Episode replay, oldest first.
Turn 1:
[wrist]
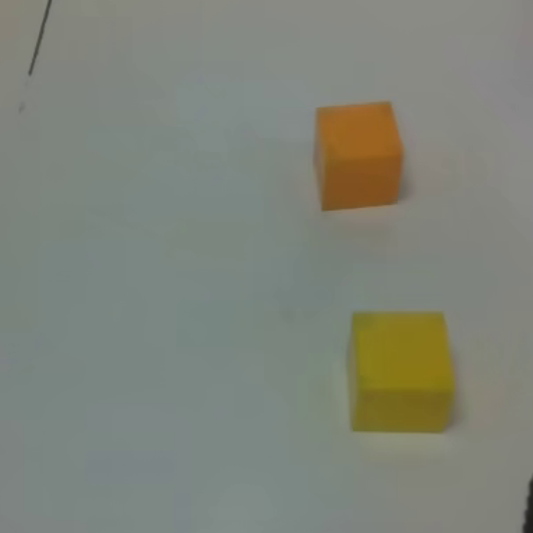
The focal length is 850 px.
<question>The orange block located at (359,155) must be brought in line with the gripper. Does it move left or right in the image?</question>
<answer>Left</answer>
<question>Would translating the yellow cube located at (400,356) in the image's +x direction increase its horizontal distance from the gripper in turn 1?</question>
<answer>Yes</answer>
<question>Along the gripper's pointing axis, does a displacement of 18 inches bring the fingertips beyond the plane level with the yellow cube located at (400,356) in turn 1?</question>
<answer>Yes</answer>
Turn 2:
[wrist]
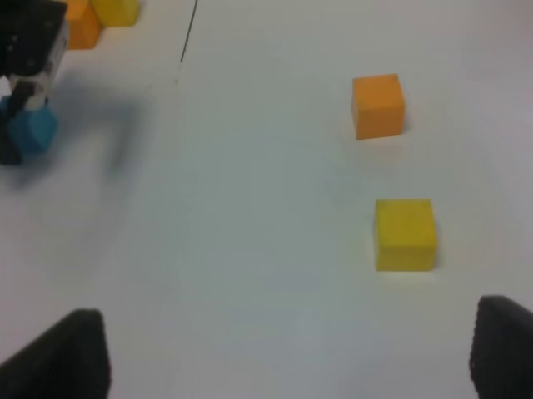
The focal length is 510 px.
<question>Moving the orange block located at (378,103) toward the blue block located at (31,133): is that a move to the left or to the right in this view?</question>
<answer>Left</answer>
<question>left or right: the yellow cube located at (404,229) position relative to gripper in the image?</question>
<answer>Right</answer>
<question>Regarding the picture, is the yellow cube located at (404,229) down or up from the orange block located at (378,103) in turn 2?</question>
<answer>Down</answer>
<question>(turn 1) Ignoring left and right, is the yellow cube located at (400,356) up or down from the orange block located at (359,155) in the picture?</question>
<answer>Down</answer>
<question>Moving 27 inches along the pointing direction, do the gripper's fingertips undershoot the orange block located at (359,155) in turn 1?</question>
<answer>No</answer>
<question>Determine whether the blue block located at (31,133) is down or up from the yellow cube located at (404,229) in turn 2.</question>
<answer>Up</answer>
